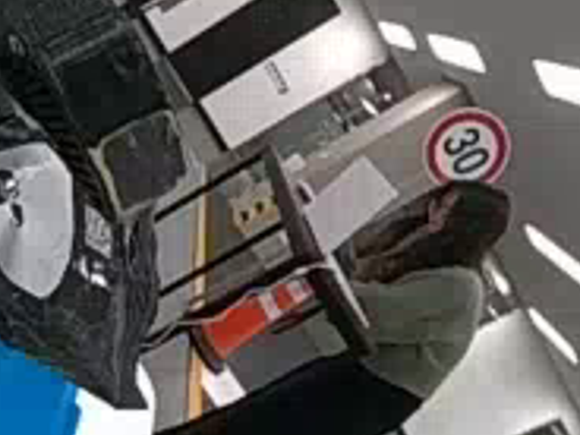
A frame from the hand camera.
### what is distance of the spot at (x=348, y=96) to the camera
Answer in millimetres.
It's roughly 7352 mm from the lens.

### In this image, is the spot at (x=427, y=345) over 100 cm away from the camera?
Yes.

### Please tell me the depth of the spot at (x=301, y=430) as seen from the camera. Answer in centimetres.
I'd estimate 206.1 cm.

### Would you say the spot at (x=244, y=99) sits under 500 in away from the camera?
Yes.

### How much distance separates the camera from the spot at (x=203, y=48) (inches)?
The camera is 271.1 in from the spot at (x=203, y=48).

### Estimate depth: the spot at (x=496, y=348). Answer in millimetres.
About 7570 mm from the camera.

